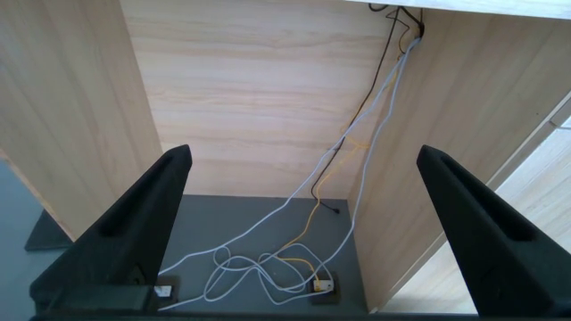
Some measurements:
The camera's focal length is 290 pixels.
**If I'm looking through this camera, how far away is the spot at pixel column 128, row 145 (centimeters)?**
81.3

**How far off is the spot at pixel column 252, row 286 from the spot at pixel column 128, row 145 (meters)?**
0.610

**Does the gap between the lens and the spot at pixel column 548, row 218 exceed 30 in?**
no

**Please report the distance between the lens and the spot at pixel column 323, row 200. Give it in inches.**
50.9

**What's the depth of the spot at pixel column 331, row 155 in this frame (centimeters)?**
111.9

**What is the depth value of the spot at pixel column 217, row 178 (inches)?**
47.4

